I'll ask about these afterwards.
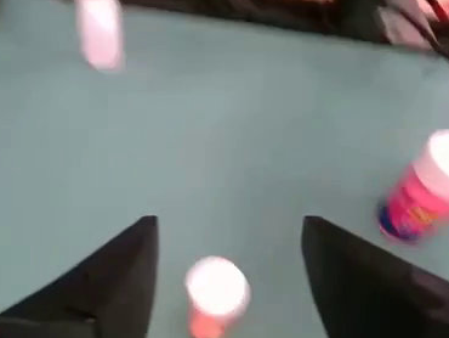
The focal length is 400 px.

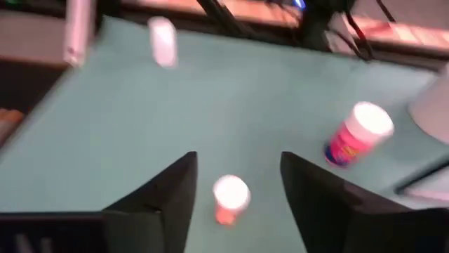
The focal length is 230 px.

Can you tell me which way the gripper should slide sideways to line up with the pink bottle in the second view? right
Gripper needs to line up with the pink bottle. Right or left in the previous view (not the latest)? right
